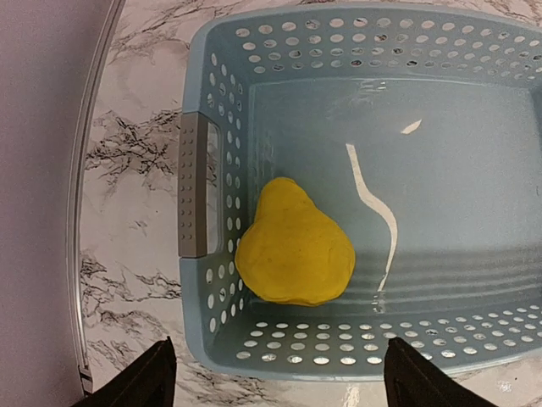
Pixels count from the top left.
**Guess how far the grey-blue basket at (449,110) is from the lens. In mm, please.**
197 mm

**What depth would a depth sensor at the camera report for the point at (438,184), in mm?**
197 mm

**How much farther from the camera is the point at (174,333) than the yellow lemon at (295,244), in mm?**
82 mm

